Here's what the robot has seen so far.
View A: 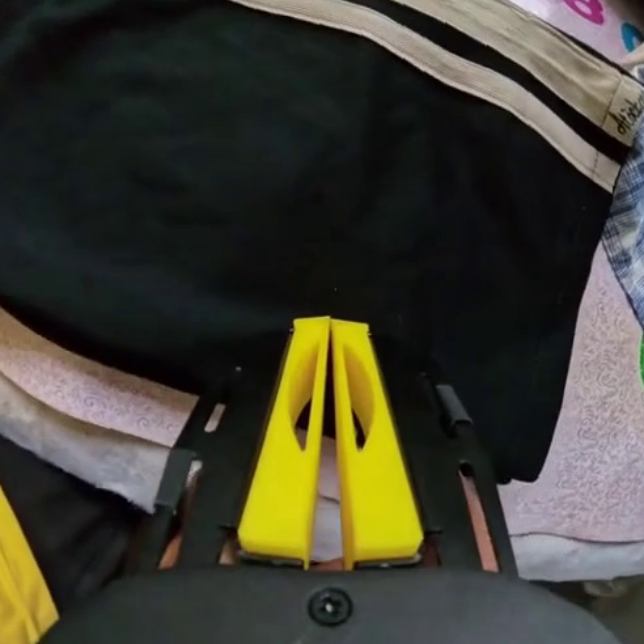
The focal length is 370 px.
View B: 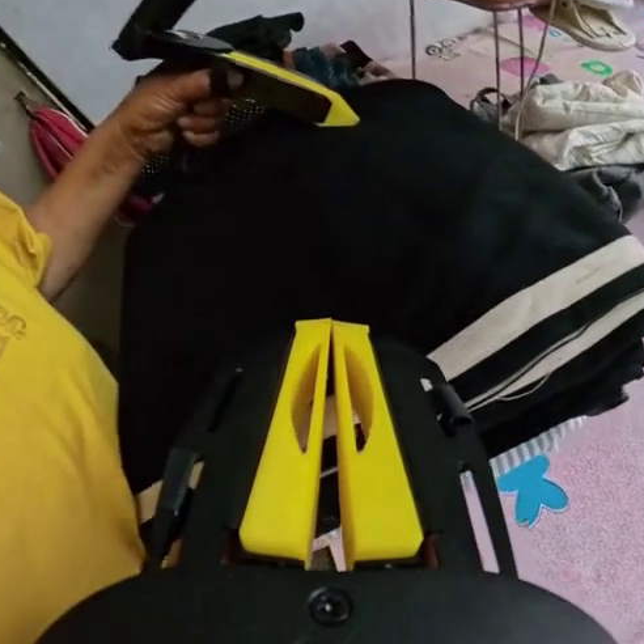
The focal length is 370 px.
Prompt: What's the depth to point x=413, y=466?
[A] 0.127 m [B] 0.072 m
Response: [B] 0.072 m

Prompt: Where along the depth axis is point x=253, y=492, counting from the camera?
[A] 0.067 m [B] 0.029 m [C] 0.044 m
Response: [A] 0.067 m

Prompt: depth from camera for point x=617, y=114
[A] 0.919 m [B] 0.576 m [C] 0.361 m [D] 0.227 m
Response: [B] 0.576 m

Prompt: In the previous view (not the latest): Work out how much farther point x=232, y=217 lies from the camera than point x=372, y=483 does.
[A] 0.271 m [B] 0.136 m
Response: [B] 0.136 m

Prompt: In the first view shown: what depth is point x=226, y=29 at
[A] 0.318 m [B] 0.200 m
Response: [B] 0.200 m

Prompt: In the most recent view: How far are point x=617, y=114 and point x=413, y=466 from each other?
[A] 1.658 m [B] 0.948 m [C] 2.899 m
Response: [B] 0.948 m

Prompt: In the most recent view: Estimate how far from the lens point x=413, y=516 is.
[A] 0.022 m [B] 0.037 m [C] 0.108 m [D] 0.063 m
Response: [D] 0.063 m

